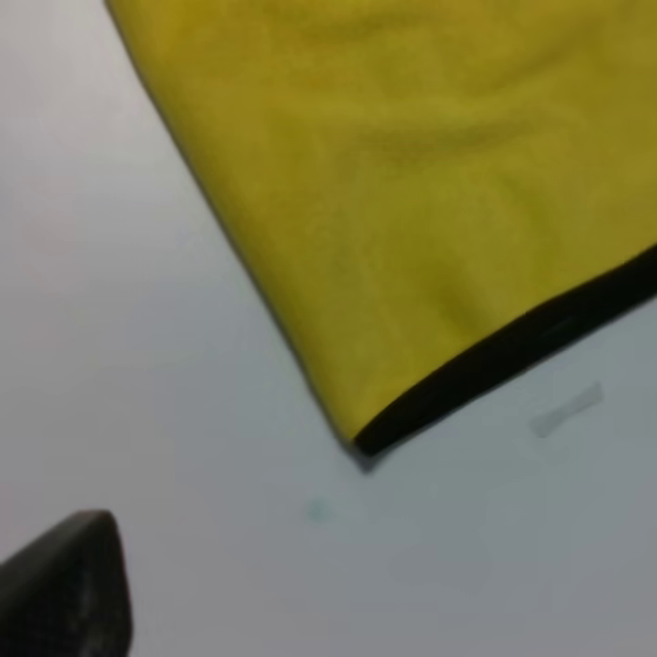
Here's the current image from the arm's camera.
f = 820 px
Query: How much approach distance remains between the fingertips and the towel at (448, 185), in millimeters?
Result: I'd say 253mm.
